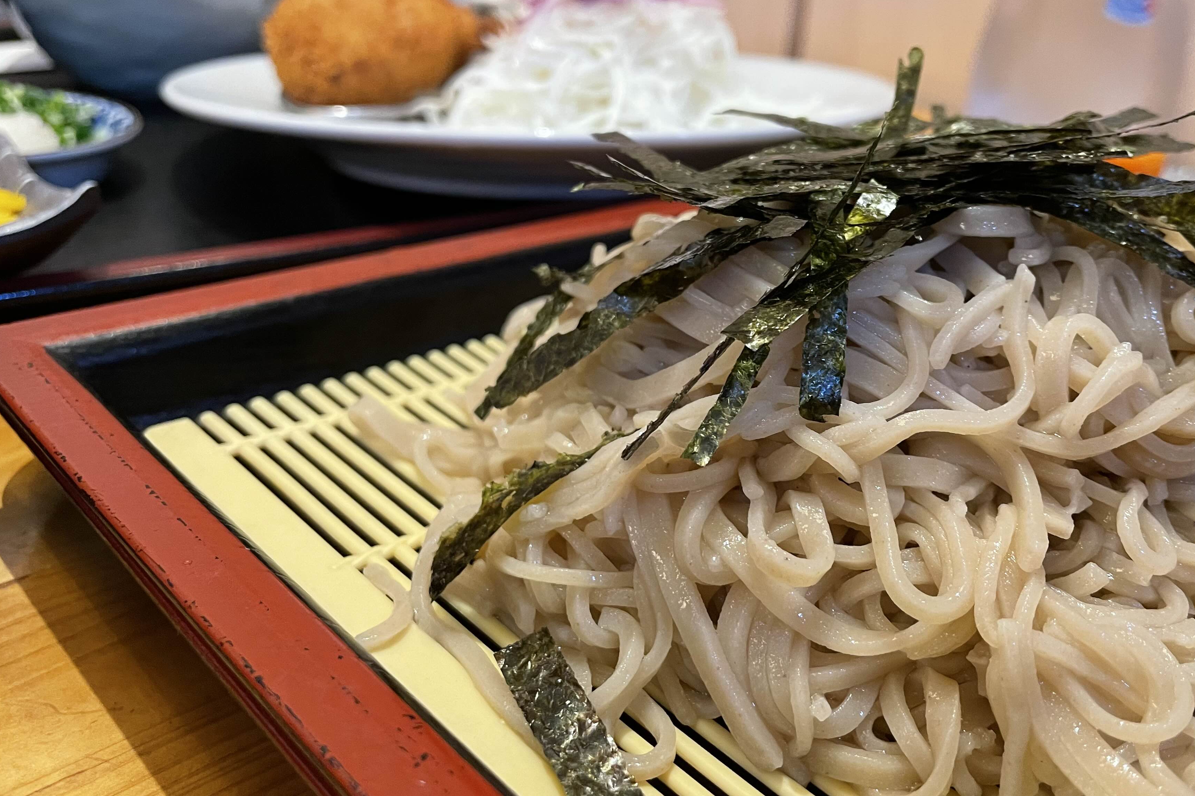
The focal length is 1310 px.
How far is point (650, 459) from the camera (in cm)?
26.4
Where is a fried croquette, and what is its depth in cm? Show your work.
Location: (367, 34)
Edge pixels: (263, 42), (479, 25)
Size in the image = sqrt((479 - 263)**2 + (42 - 25)**2) = 217 px
Real size ~ 7.5 cm
Depth = focal length * real size / size in the image = 1310 * 7.5 / 217 = 45.3 cm
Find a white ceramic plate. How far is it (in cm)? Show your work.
Location: (495, 148)
Edge pixels: (177, 109), (892, 98)
Size in the image = sqrt((892 - 177)**2 + (109 - 98)**2) = 715 px
Real size ~ 23.4 cm
Depth = focal length * real size / size in the image = 1310 * 23.4 / 715 = 42.9 cm
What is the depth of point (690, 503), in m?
0.27
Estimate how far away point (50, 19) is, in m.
0.52
